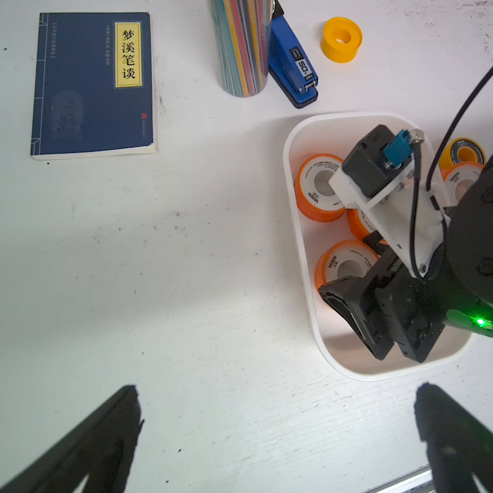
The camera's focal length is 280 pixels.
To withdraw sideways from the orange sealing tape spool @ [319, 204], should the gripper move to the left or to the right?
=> Left.
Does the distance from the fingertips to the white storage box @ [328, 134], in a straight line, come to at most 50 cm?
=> Yes.
